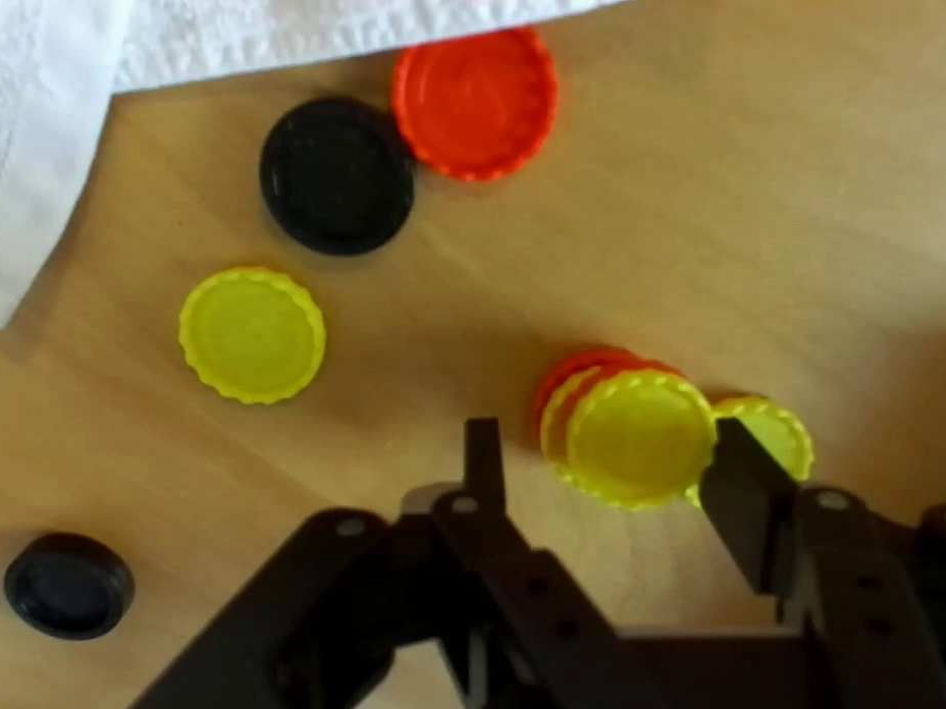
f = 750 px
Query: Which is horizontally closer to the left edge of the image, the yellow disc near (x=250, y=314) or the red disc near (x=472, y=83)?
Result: the yellow disc
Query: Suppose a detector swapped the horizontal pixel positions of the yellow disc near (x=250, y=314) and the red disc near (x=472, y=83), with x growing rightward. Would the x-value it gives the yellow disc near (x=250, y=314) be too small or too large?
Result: too large
